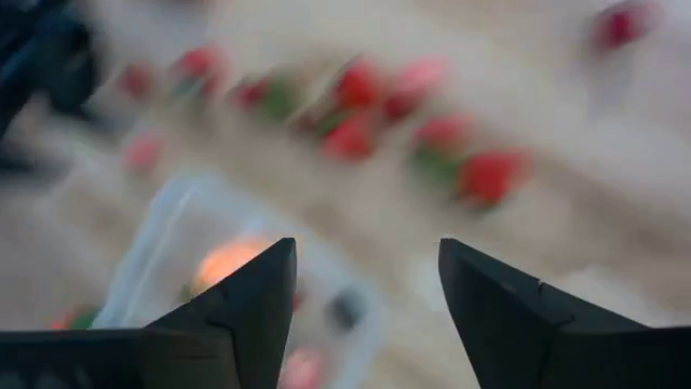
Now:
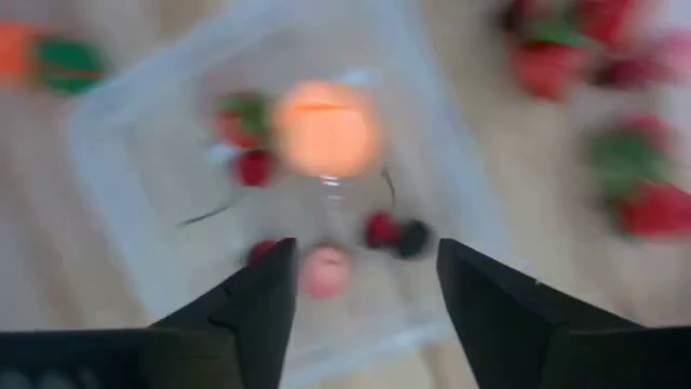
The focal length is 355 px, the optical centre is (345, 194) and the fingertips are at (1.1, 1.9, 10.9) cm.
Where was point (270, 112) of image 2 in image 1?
[193, 288]
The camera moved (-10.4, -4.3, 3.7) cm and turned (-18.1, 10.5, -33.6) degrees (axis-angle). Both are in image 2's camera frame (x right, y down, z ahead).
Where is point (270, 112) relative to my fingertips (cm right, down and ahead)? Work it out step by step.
Same point in image 1: (193, 288)
Lens distortion: small
Corrected for the turn = (193, 288) rotated by (18.1, -10.5, 33.6) degrees = (113, 52)
Shift in x = 113 − 270 = -157 px
Pixels from centre = 113 − 345 = -232 px
Depth = (focal length × move right − pixels from centre × move ahead) ÷ shift = (355 × (-10.4) − (-232) × 3.7) ÷ (-157) = (-3692 − (-858.4)) ÷ (-157) = -2833.6 ÷ (-157) = 18.0 cm
Right of the camera = (x − centre x) × depth ÷ focal length = (270 − 345) × 18.0 ÷ 355 = -3.8 cm
Down from the camera = (y − centre y) × depth ÷ focal length = (112 − 194) × 18.0 ÷ 355 = -4.2 cm
From the fingertips = (right, down, depth) − fingertips = (-3.8, -4.2, 18.0) − (1.1, 1.9, 10.9) = (-4.9, -6.1, 7.1) cm
Is that point where the fingertips would close? no
